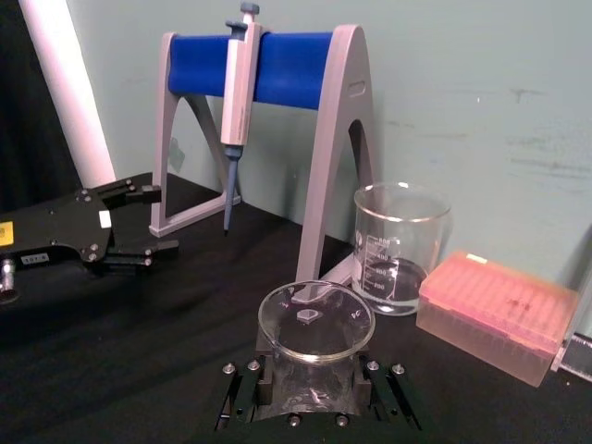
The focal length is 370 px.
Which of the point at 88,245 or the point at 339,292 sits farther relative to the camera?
the point at 88,245

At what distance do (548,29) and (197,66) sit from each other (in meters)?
0.356

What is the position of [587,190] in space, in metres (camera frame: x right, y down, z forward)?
(0.251, -0.028, 0.308)

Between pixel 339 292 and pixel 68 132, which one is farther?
pixel 68 132

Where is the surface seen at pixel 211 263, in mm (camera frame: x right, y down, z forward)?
(-107, 53, 474)

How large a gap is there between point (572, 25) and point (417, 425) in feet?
1.050

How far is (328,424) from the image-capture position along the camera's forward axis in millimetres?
102

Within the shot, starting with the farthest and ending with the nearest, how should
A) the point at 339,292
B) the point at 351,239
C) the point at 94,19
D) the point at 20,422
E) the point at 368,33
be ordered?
the point at 94,19 > the point at 351,239 > the point at 368,33 > the point at 20,422 > the point at 339,292

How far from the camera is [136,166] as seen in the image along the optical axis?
35.90 inches

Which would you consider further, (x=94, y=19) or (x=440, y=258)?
(x=94, y=19)

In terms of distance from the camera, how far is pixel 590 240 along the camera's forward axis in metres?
0.320

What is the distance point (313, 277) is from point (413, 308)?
11.0 cm

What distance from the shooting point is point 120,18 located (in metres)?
0.705

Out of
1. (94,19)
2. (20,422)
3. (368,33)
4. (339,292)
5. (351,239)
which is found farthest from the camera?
(94,19)

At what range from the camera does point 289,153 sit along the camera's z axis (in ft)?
1.754

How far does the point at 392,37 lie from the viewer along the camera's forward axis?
37.1 centimetres

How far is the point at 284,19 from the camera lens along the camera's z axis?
45.1cm

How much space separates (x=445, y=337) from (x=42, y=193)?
0.993 m

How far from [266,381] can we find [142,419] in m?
0.207

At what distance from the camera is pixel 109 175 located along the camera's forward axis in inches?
40.57

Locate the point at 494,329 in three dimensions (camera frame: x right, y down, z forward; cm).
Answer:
(17.1, 9.2, 30.8)

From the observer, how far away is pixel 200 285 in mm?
434

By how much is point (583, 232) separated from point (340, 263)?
0.238 m
